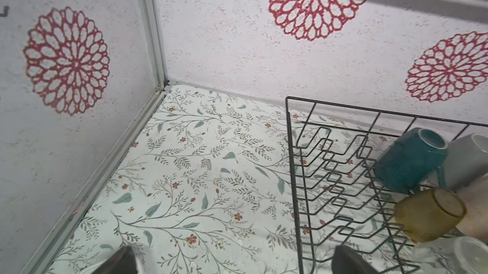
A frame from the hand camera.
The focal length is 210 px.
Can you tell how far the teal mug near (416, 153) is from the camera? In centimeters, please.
37.3 centimetres
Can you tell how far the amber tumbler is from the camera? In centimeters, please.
34.4 centimetres
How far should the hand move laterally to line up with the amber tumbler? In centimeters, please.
31.0 centimetres to the right
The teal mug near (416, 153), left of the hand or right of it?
right
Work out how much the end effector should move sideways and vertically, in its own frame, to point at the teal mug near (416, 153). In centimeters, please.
31.4 centimetres to the right; 10.3 centimetres down
